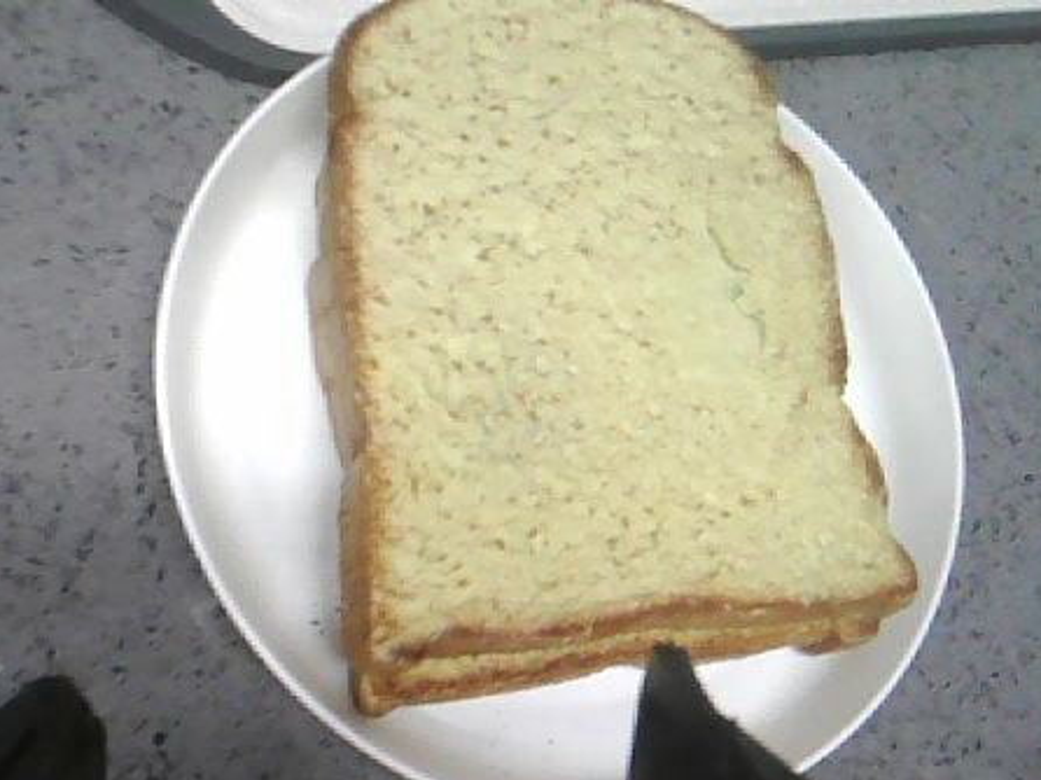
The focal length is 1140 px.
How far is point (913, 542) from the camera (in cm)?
26.0
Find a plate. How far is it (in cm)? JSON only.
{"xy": [243, 421], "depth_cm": 24.3}
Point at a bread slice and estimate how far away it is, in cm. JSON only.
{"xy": [582, 351], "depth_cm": 22.2}
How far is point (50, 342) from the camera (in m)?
0.240
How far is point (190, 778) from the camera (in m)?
0.224
